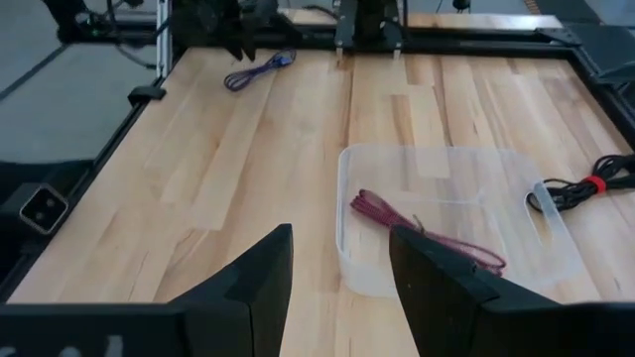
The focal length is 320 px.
Query: Should the TCP slide left or right to align with the bin seen at 456,223?
Result: right
Query: Let me know the depth of the bin seen at 456,223.
Result: 14.6 inches
